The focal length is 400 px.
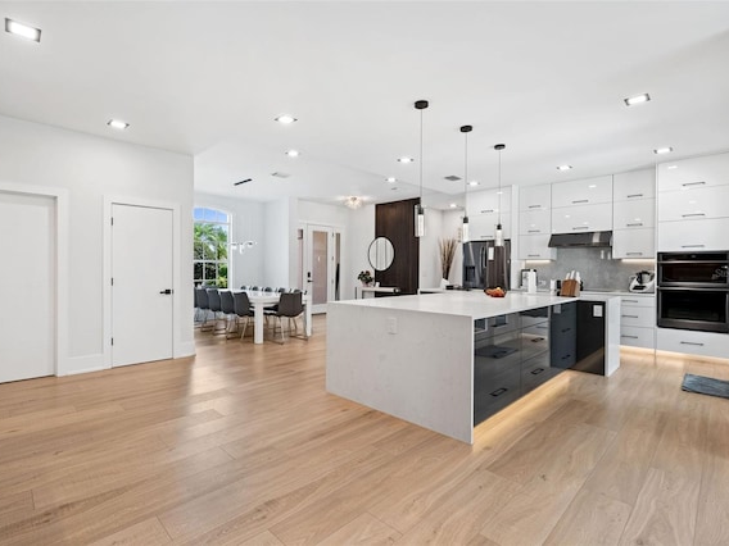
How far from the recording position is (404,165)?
5.59 meters

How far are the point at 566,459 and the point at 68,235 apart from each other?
4970mm

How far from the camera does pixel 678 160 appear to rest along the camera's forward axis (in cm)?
519

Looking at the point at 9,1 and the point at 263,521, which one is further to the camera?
the point at 9,1

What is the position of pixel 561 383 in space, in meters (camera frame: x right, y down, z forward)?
(2.01, 1.13, 4.12)

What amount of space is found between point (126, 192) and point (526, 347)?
463 centimetres

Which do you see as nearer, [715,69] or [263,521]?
[263,521]

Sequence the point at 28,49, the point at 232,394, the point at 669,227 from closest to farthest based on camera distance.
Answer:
the point at 28,49
the point at 232,394
the point at 669,227

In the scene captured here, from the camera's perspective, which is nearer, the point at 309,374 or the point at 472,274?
the point at 309,374

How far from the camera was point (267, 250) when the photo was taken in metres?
9.34

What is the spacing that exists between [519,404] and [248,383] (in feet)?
8.29

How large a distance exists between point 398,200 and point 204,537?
26.8 feet

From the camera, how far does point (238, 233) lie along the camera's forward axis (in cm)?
888

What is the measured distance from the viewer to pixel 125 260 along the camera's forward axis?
15.1ft

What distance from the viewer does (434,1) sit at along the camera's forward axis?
2177mm

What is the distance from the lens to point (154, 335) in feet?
15.9

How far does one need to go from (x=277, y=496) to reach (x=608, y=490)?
1.73m

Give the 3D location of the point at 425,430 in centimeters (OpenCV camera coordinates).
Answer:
(43, 113, 286)

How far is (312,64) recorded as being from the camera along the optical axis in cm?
281

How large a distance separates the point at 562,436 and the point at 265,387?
8.34 ft

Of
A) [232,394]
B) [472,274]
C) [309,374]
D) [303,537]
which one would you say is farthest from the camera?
[472,274]

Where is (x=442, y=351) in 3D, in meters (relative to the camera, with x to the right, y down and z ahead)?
(0.54, 0.55, 2.79)

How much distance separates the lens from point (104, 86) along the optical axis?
10.3ft
